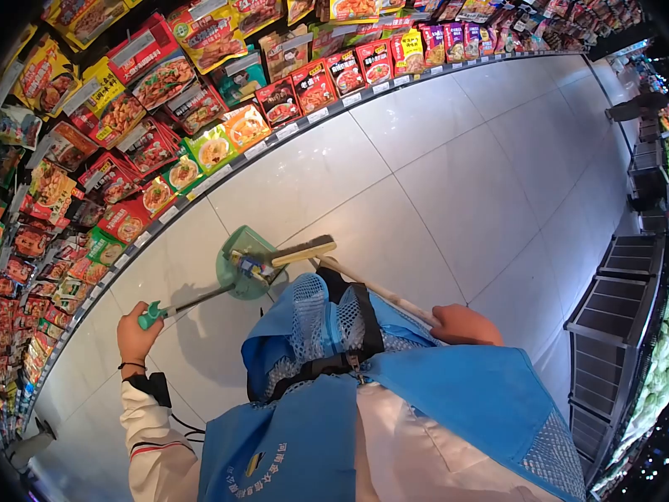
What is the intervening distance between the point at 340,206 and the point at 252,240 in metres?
0.428

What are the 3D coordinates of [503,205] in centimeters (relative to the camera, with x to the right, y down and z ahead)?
(98.8, -27.5, 125.8)

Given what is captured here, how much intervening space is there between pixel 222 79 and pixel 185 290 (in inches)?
35.78

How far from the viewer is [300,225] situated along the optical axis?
1166mm

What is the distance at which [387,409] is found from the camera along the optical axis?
0.159 m

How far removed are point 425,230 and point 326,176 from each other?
0.541 meters

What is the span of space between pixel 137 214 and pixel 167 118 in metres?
0.427

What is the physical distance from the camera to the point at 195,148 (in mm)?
845

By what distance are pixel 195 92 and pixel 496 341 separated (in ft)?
2.810

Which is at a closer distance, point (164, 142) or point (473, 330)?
point (473, 330)

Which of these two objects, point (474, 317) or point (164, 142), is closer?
point (474, 317)

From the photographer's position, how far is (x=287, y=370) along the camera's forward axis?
313 mm

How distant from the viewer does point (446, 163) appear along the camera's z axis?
3.977 ft

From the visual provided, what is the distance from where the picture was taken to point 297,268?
3.579 ft

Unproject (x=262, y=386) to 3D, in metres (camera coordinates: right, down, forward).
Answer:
(-0.106, 0.195, 0.325)

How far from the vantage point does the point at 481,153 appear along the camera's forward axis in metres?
1.245

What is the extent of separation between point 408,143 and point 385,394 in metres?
1.268

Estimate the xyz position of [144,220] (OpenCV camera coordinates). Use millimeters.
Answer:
(-790, -134, 851)

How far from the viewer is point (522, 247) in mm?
1255

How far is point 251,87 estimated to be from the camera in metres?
0.741
